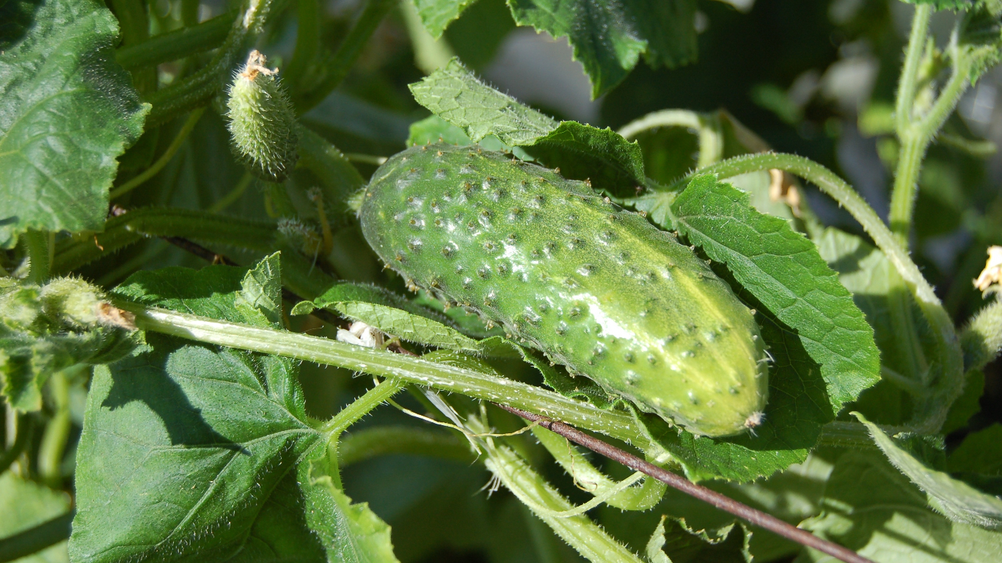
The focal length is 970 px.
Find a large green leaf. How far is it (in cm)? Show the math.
Position in the image: (785, 281)
Edges: (692, 179), (875, 382)
Size in the image = √((875 - 692)² + (382 - 179)²) = 273 px
Actual size ≈ 5.9 cm
Distance from the camera = focal length · actual size / size in the image = 970 · 5.9 / 273 = 21.0 cm
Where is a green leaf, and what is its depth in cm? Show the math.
Position in the image: (194, 437)
Edges: (166, 560), (227, 268)
Size in the image = √((227 - 166)² + (560 - 268)²) = 298 px
Actual size ≈ 6.7 cm
Distance from the camera = focal length · actual size / size in the image = 970 · 6.7 / 298 = 21.8 cm
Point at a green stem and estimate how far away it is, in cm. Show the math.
Position in the image: (391, 366)
Edges: (122, 306), (643, 439)
Size in the image = √((643 - 122)² + (439 - 306)²) = 538 px
Actual size ≈ 11.7 cm
Distance from the camera = focal length · actual size / size in the image = 970 · 11.7 / 538 = 21.1 cm
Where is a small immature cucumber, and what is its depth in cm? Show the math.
Position in the image: (570, 279)
Edges: (378, 171), (766, 391)
Size in the image = √((766 - 378)² + (391 - 171)²) = 446 px
Actual size ≈ 9.5 cm
Distance from the camera = focal length · actual size / size in the image = 970 · 9.5 / 446 = 20.7 cm
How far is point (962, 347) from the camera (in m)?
0.241
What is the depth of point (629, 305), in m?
0.197
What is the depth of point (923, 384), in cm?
24.5
